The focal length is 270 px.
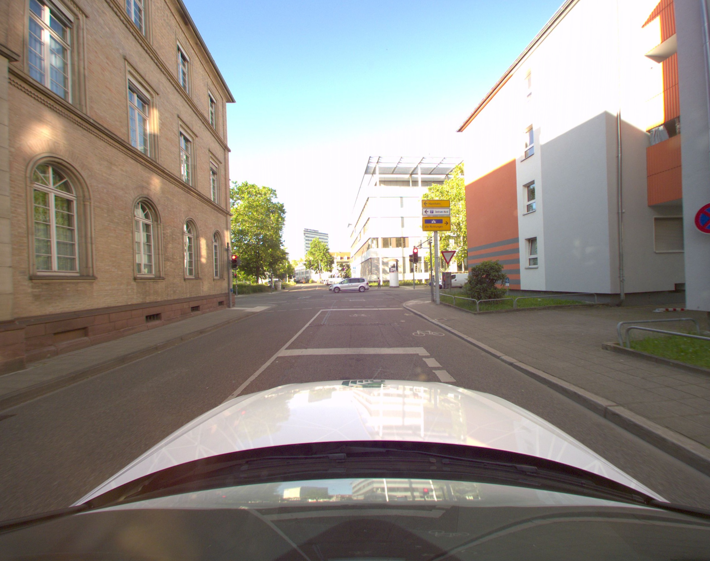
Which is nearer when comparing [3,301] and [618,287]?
[3,301]

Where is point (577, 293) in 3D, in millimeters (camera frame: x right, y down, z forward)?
(8247, 558, 10083)

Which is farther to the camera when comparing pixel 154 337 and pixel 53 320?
pixel 154 337

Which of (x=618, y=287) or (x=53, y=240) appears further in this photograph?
(x=618, y=287)

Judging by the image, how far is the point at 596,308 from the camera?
948 cm

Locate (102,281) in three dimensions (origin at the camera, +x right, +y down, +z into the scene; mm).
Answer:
(-7212, 79, 7428)

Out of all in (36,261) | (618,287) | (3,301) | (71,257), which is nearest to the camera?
(3,301)

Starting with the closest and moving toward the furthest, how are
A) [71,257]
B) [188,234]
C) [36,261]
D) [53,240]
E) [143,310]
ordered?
[36,261]
[53,240]
[71,257]
[143,310]
[188,234]

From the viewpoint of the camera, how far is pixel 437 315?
1061cm

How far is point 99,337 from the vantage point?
7.11 metres

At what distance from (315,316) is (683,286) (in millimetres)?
10456

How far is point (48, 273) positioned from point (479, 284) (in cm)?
1342

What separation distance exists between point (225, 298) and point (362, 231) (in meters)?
47.5

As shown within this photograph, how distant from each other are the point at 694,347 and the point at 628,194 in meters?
8.33

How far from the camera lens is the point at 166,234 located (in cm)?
1051

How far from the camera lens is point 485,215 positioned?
17305mm

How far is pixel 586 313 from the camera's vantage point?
8586 millimetres

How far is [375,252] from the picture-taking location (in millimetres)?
49569

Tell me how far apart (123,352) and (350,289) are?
24.8 meters

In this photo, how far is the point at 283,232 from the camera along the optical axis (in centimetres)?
3847

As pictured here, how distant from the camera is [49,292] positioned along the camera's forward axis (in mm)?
6019

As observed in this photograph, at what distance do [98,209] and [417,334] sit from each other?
31.1 feet

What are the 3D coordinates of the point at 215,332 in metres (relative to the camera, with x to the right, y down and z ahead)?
(-5.10, 1.84, 9.36)
